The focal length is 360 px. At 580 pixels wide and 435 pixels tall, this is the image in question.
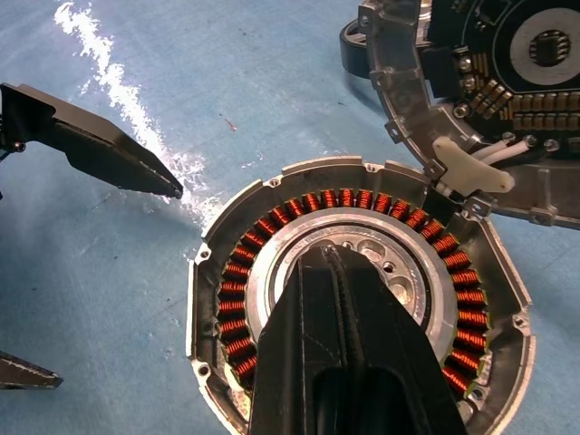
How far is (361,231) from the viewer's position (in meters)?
0.118

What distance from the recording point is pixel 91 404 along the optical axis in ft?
0.413

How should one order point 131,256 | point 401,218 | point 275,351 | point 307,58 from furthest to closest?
point 307,58, point 131,256, point 401,218, point 275,351

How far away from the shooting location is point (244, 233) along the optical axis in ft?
0.416

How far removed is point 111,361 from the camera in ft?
0.437

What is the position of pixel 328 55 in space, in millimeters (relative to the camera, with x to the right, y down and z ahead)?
(26, -100, 218)

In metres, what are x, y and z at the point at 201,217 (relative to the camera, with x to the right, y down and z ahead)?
(-0.039, 0.000, 0.164)

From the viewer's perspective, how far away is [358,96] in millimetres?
196

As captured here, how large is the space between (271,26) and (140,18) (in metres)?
0.105

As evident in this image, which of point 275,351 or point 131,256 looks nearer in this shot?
point 275,351

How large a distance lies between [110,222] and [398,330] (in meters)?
0.147

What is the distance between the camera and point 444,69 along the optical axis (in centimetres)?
9.9

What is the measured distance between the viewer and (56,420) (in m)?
0.125

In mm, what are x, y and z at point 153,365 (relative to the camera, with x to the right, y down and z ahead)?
(-49, 54, 130)

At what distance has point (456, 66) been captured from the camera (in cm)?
9.7

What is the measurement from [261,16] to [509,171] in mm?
213

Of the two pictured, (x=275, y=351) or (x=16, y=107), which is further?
(x=16, y=107)

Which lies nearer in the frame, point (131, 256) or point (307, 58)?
point (131, 256)

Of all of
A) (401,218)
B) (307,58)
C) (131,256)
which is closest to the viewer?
(401,218)

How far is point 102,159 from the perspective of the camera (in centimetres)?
14.1

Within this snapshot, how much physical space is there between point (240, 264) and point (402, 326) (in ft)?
0.213

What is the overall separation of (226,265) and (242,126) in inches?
3.92
